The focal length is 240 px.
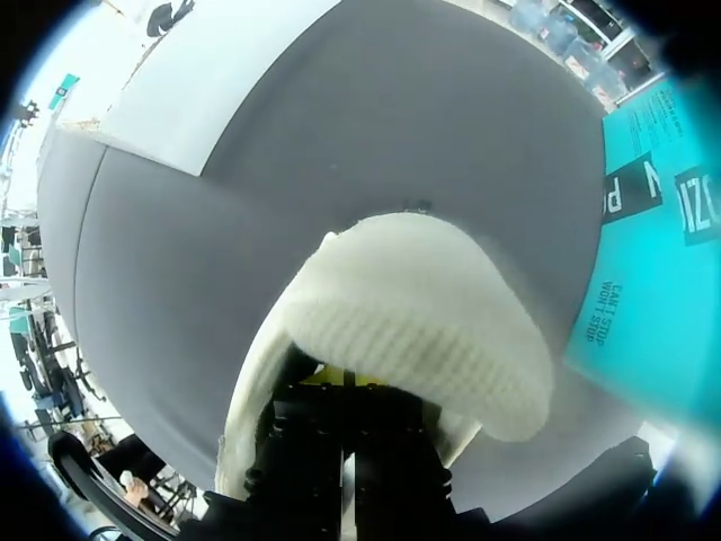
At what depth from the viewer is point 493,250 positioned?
13.0 centimetres

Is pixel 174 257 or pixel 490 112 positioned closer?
pixel 490 112

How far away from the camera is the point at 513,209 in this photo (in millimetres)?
127

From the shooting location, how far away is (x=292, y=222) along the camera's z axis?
13.9cm

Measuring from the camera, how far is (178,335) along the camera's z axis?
0.152 metres

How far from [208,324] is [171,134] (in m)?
0.174

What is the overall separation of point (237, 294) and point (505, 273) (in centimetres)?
17.6

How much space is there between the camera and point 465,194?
0.130 meters

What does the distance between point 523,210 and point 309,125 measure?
0.155m

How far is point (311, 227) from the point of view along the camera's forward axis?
138 millimetres

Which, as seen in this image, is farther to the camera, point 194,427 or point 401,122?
point 194,427

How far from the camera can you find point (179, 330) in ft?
0.498

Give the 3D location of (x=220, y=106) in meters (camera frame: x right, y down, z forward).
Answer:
(-0.107, -0.135, 0.135)

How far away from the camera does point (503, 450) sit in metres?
0.136

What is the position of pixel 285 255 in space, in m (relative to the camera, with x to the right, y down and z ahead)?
(-0.041, -0.011, 0.141)

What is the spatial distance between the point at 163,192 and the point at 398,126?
0.635 ft

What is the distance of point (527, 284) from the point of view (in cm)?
12.9

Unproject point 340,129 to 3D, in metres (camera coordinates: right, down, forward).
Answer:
(-0.008, -0.093, 0.134)

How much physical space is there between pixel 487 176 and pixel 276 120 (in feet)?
0.487

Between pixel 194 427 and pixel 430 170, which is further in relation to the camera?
pixel 194 427

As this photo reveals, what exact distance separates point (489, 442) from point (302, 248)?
212 millimetres
